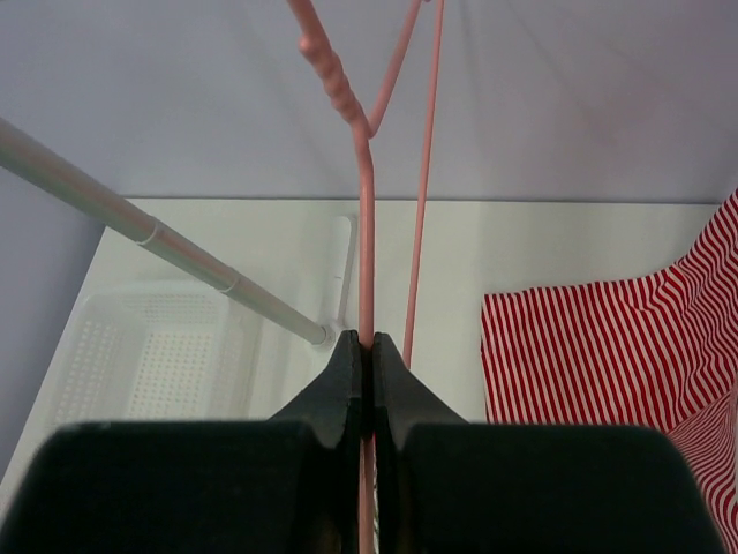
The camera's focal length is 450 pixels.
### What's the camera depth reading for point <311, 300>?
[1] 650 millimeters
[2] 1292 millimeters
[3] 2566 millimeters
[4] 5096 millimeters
[1]

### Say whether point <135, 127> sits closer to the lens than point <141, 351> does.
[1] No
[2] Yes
[2]

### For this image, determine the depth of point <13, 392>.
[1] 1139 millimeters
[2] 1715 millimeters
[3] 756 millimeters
[3]

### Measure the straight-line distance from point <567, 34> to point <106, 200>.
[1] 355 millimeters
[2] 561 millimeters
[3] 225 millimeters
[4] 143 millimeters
[1]

